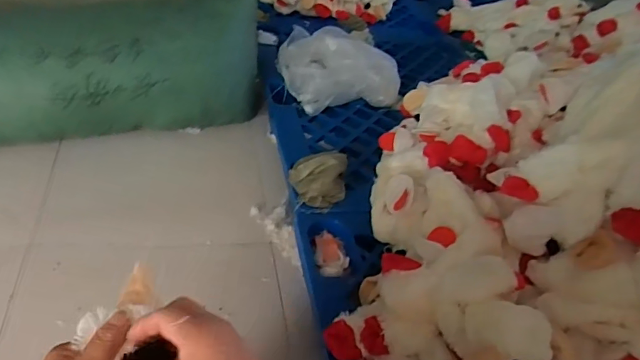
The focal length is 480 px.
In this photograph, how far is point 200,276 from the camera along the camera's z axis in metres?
1.20

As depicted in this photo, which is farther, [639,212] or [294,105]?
[294,105]

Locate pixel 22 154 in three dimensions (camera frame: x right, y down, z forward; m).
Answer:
(-0.851, -0.073, 1.383)

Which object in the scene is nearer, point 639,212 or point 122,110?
point 639,212

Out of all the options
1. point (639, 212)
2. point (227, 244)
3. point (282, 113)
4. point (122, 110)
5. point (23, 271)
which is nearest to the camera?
point (639, 212)

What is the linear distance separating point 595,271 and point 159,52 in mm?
1226

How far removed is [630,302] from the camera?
0.85 meters

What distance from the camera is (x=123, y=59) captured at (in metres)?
1.36

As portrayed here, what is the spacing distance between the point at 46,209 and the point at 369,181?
85.8 cm

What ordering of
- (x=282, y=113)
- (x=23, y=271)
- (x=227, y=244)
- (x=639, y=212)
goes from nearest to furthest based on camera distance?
(x=639, y=212), (x=23, y=271), (x=227, y=244), (x=282, y=113)

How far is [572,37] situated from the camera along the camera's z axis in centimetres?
215.6

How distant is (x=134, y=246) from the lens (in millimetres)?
1220

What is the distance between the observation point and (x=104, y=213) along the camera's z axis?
127.8cm

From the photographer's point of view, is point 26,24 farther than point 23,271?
Yes

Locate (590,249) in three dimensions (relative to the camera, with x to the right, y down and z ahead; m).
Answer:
(0.513, 0.132, 0.914)

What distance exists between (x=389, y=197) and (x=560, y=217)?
40.1cm

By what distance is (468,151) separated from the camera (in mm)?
1237

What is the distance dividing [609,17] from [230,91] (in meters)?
1.59

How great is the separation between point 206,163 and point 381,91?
66.5cm

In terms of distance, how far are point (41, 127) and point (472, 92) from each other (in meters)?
1.22

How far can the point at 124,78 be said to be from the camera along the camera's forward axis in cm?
137.8

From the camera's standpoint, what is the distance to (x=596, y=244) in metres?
0.91

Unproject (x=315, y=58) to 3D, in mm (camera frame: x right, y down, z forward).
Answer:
(-16, -422, 1674)
